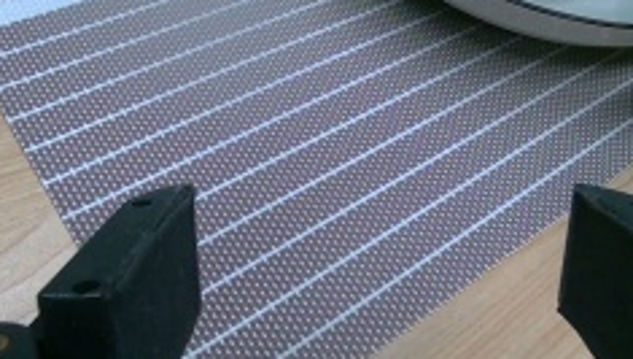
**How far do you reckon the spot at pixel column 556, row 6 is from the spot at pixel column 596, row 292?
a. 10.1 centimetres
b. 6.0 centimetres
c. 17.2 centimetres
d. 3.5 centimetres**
c

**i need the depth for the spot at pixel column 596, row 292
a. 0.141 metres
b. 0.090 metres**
b

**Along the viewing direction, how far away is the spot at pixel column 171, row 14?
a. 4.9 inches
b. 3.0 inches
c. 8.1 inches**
c

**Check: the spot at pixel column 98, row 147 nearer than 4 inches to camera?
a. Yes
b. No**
b

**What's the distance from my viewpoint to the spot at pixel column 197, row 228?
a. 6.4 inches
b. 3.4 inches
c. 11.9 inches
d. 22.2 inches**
a

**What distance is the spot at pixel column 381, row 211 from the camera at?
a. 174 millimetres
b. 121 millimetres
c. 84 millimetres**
a

